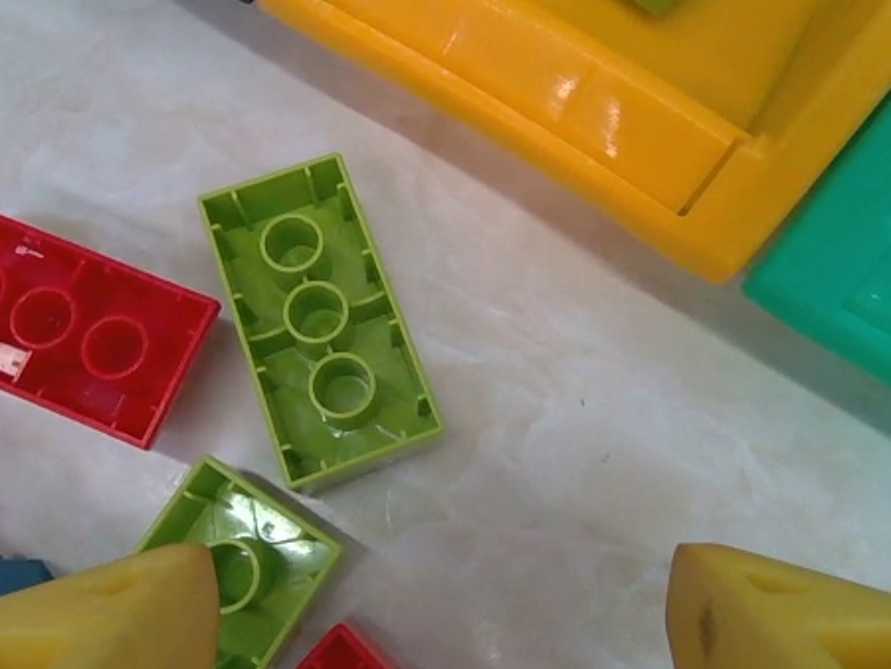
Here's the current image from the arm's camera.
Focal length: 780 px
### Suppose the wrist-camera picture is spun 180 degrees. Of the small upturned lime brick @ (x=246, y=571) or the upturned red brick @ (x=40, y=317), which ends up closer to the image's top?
The small upturned lime brick.

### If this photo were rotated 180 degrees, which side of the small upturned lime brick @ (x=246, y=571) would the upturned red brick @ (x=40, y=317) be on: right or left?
Right.

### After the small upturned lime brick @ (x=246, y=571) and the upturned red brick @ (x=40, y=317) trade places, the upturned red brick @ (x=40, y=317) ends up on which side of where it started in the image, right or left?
Right.

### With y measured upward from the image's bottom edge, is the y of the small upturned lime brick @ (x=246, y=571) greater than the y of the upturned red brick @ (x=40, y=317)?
No.

